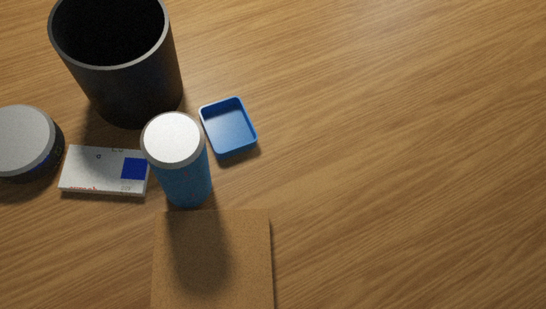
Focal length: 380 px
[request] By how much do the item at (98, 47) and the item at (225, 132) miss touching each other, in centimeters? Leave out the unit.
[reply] 3.1
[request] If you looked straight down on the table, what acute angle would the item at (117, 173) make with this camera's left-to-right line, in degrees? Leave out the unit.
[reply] 3
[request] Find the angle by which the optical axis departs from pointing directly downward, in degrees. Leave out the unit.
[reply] 23
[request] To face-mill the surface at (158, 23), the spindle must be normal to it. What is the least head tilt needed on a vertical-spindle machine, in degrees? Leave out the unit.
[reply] 90
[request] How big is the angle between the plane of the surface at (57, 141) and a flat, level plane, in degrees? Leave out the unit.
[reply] 89
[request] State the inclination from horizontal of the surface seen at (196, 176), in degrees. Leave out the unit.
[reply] 90
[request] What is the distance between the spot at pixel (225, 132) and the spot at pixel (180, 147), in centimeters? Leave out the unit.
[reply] 15.7
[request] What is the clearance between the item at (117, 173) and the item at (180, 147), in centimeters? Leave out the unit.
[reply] 2.0
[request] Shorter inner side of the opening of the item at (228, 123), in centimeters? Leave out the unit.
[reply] 5.0
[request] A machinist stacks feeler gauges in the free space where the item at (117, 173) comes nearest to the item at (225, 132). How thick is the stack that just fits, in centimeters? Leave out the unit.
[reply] 6.7
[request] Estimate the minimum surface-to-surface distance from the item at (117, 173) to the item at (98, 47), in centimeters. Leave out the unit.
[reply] 3.0
